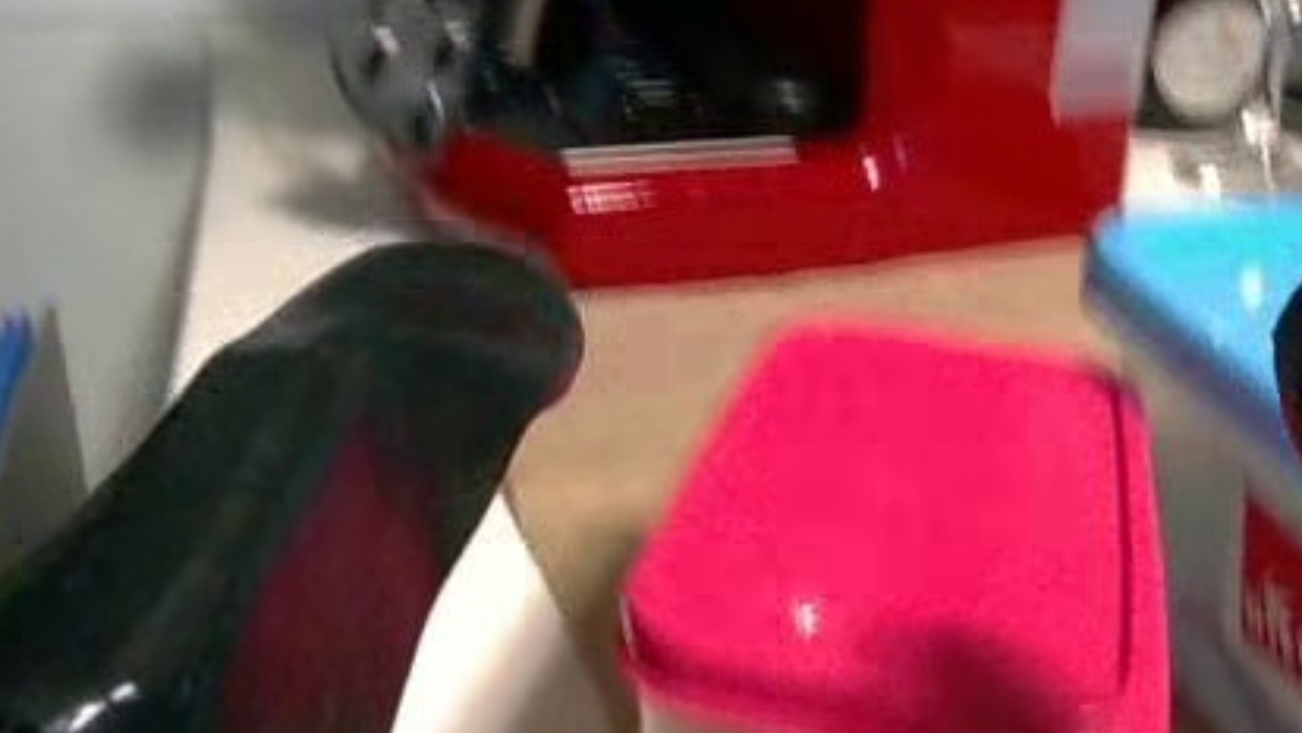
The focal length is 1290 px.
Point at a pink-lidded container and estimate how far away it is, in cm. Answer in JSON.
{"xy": [897, 624], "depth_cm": 14.8}
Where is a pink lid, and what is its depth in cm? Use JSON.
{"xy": [907, 552], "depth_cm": 16.1}
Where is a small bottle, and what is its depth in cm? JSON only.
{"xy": [1206, 48], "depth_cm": 55.9}
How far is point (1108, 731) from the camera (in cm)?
13.4
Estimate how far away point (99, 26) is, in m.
0.516
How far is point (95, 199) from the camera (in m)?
0.535
